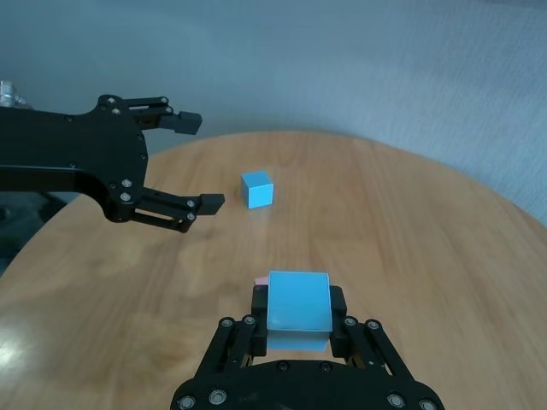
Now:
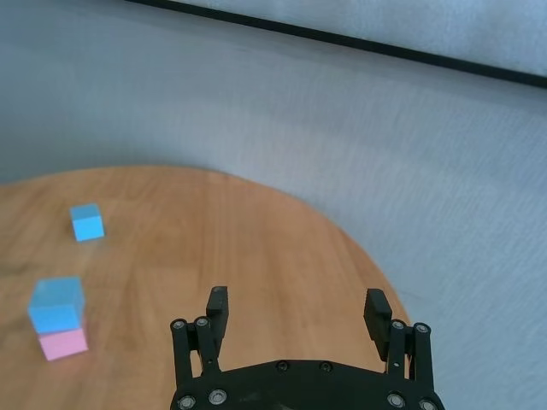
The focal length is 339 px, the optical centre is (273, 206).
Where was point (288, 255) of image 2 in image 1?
[467, 233]
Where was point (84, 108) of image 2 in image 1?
[217, 72]
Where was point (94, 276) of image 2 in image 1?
[276, 245]
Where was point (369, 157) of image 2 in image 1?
out of view
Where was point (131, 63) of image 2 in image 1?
[275, 21]
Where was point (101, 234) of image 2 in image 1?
[270, 202]
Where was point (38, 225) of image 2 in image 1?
[207, 190]
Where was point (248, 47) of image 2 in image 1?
out of view
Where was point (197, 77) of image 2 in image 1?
[351, 33]
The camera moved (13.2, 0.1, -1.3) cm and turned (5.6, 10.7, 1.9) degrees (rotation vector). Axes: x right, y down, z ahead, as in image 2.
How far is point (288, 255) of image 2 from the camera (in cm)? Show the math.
In image 1: (467, 233)
Lens distortion: small
Corrected for the turn = (467, 233) rotated by (-5.6, -10.7, -1.9) degrees = (393, 258)
Parallax in x = 393 - 288 = 105 px
Pixels from centre = 393 - 273 = 120 px
Depth = (focal length * move right - pixels from centre * move ahead) / parallax = (339 * 13.2 - 120 * (-1.3)) / 105 = (4474.8 - (-156)) / 105 = 4630.8 / 105 = 44.1 cm
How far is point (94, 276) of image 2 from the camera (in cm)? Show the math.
In image 1: (276, 245)
Lens distortion: small
Corrected for the turn = (276, 245) rotated by (-5.6, -10.7, -1.9) degrees = (213, 281)
Parallax in x = 213 - 94 = 119 px
Pixels from centre = 213 - 273 = -60 px
Depth = (focal length * move right - pixels from centre * move ahead) / parallax = (339 * 13.2 - (-60) * (-1.3)) / 119 = (4474.8 - 78) / 119 = 4396.8 / 119 = 36.9 cm
